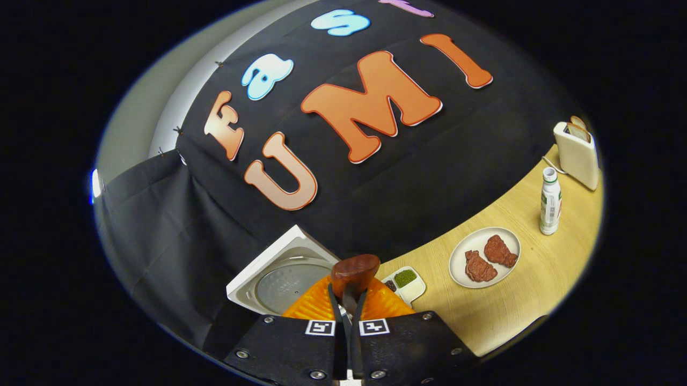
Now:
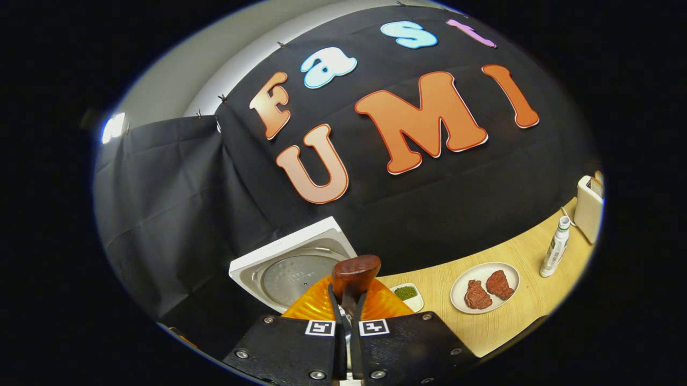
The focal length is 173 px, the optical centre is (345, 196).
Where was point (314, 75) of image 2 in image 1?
[256, 86]
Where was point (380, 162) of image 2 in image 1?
[340, 155]
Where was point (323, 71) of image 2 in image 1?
[263, 79]
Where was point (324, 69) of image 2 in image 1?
[264, 78]
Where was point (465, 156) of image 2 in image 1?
[423, 128]
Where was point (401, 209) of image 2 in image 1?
[376, 196]
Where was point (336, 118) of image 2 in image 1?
[287, 123]
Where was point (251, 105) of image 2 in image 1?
[206, 130]
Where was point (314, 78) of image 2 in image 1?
[256, 89]
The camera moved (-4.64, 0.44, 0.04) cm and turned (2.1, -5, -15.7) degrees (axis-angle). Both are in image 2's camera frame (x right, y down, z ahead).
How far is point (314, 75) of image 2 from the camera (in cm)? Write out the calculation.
In image 1: (256, 86)
Lens distortion: too large to triangulate
Estimated depth: about 53.3 cm
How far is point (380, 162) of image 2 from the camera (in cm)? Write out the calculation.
In image 1: (340, 155)
Lens distortion: too large to triangulate
Estimated depth: about 57.4 cm
